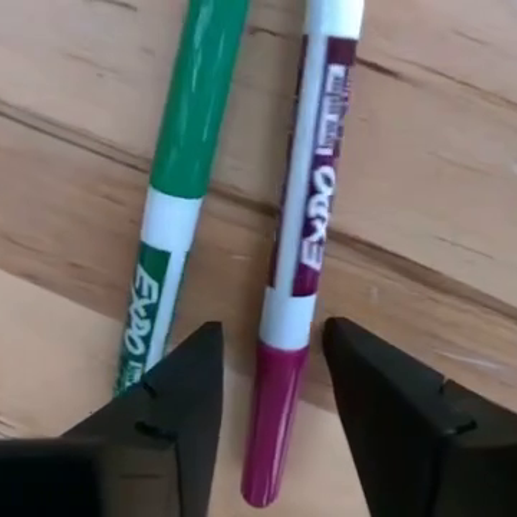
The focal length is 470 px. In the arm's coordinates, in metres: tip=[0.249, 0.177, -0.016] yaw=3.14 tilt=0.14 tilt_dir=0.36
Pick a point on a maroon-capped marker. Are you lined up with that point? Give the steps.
Maroon-capped marker: at (295, 246)
Going straight down, the gripper lands at: (283, 338)
Offset right in the image ≈ 0.002 m
Offset up in the image ≈ 0.025 m
Image right, in the arm's axes = (cos(yaw), sin(yaw)) = (cos(3.14), sin(3.14)) = (-1.000, 0.002)
Image up, in the arm's axes = (-sin(yaw), cos(yaw)) = (-0.002, -1.000)
Move = offset right * image right + offset up * image up = 0.002 * (-1.000, 0.002) + 0.025 * (-0.002, -1.000) = (-0.002, -0.025) m
Goal = tip + move = (0.249, 0.177) + (-0.002, -0.025) = (0.247, 0.152) m
Distance to move = sqrt((-0.002)^2 + (-0.025)^2) = 0.025 m
Lined up (within 0.02 m)? 0.025 >= 0.02, so no
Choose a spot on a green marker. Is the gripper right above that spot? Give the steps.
Green marker: at (175, 187)
Going straight down, the gripper lands at: (283, 338)
Offset right in the image ≈ -0.022 m
Offset up in the image ≈ 0.036 m
Image right, in the arm's axes = (cos(yaw), sin(yaw)) = (cos(3.14), sin(3.14)) = (-1.000, 0.002)
Image up, in the arm's axes = (-sin(yaw), cos(yaw)) = (-0.002, -1.000)
Move = offset right * image right + offset up * image up = -0.022 * (-1.000, 0.002) + 0.036 * (-0.002, -1.000) = (0.022, -0.036) m
Goal = tip + move = (0.249, 0.177) + (0.022, -0.036) = (0.271, 0.141) m
Distance to move = sqrt(0.022^2 + (-0.036)^2) = 0.042 m
Lined up (within 0.02 m)? 0.042 >= 0.02, so no
